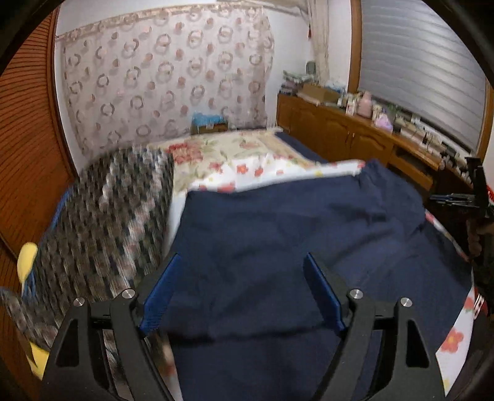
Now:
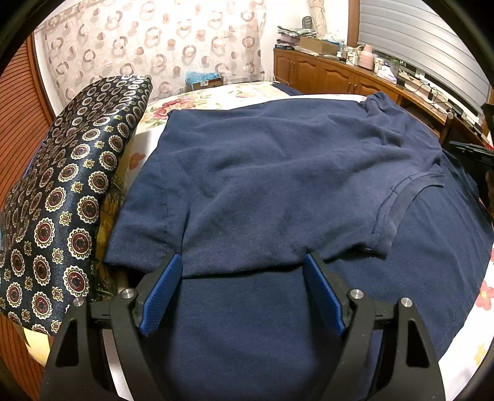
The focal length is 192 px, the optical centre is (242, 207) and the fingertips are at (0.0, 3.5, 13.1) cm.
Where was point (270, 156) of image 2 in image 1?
[276, 246]
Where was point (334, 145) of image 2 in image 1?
[328, 232]
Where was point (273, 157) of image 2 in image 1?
[278, 247]
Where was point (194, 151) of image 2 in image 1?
[214, 238]
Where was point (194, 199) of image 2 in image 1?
[218, 283]
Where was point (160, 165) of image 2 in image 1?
[188, 251]
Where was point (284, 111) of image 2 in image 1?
[288, 194]
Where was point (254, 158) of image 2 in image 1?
[263, 248]
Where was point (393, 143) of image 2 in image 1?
[379, 220]
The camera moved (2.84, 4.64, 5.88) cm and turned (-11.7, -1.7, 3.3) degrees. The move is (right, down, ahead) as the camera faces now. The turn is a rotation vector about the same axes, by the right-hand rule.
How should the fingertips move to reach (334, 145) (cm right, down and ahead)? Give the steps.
Match in image 1: (328, 232)
Lens distortion: too large to triangulate
Estimated depth: about 16.7 cm
Right of the camera: about 9.1 cm
Down from the camera: about -6.1 cm
Offset = (right, down, depth) - fingertips = (9.1, -6.1, 16.7) - (0.0, 3.5, 13.1) = (9.1, -9.6, 3.6) cm
Between the fingers? no
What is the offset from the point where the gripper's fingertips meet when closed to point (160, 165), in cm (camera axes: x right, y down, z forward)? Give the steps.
Match in image 1: (188, 251)
Lens distortion: too large to triangulate
Estimated depth: about 15.3 cm
Right of the camera: about -7.1 cm
Down from the camera: about -3.7 cm
Offset = (right, down, depth) - fingertips = (-7.1, -3.7, 15.3) - (0.0, 3.5, 13.1) = (-7.1, -7.2, 2.2) cm
Between the fingers? no
